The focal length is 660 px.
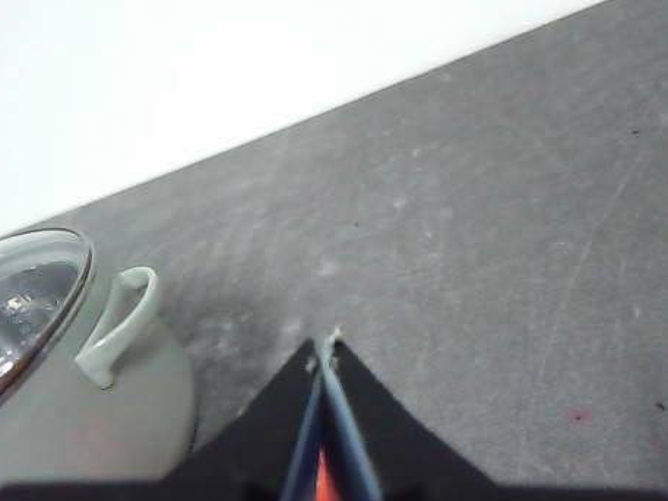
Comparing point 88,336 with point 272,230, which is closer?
point 88,336

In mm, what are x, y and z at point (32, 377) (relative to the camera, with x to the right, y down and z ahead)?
(-143, 60, 315)

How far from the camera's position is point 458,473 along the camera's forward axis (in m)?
0.083

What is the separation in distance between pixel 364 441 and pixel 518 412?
10.95 inches

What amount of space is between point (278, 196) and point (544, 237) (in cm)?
30.5

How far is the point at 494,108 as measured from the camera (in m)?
0.616

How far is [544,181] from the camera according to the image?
492 millimetres

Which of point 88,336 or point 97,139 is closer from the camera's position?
point 88,336

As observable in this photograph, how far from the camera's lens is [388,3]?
73.4cm

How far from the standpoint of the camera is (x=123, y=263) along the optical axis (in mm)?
700

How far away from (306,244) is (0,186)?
57.6 cm

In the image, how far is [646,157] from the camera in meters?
0.462

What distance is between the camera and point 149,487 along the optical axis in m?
0.057

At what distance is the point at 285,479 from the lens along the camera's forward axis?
0.082 meters

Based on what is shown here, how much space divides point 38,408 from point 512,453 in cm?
22.9

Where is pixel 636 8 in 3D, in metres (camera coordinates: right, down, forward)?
(0.299, -0.240, 0.652)

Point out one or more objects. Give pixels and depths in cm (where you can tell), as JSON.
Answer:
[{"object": "pumpkin", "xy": [322, 495]}, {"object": "pot", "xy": [35, 422], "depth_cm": 31.4}]

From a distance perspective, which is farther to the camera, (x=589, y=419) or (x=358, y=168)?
(x=358, y=168)
